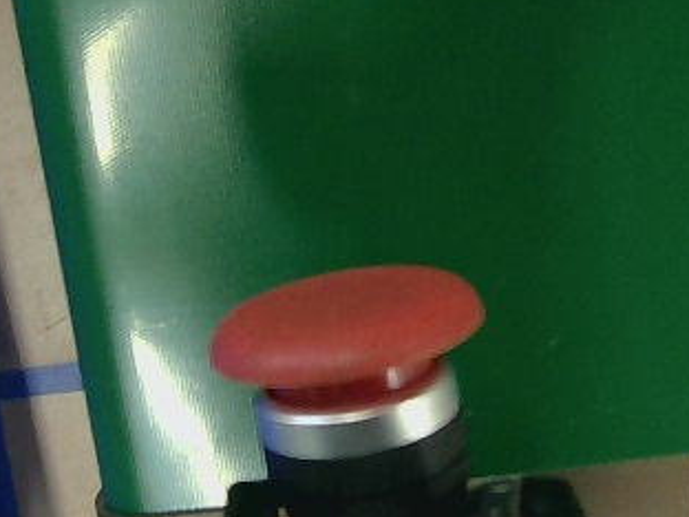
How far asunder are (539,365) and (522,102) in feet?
0.20

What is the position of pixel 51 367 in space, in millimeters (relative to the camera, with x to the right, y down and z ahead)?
(-85, 32, 302)

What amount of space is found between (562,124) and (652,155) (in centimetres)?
2.1

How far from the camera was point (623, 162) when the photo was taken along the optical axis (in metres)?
0.22

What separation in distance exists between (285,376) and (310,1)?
93mm

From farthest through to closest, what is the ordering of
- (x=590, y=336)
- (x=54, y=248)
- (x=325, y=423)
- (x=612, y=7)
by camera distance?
(x=54, y=248) → (x=590, y=336) → (x=612, y=7) → (x=325, y=423)

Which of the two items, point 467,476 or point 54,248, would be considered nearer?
point 467,476

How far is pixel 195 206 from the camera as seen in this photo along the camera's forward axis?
0.723 ft

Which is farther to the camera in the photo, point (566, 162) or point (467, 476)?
point (566, 162)

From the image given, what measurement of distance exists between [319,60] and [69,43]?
52 millimetres

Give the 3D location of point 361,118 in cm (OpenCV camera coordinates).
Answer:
(0.4, -3.0, 21.6)

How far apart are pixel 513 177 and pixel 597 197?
1.9 cm

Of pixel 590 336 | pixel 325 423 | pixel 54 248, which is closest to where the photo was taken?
pixel 325 423

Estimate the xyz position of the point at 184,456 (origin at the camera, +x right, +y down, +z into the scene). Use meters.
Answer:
(-0.036, 0.044, 0.235)

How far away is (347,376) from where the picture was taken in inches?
5.74

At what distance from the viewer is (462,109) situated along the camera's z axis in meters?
0.22

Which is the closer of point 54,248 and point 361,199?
point 361,199

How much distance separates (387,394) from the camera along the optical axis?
0.15 m

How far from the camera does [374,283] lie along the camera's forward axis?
0.532 feet

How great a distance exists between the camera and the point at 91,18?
0.687 feet

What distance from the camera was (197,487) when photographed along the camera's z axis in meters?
0.24

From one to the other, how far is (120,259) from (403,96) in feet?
0.23

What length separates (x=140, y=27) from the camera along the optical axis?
0.21 m
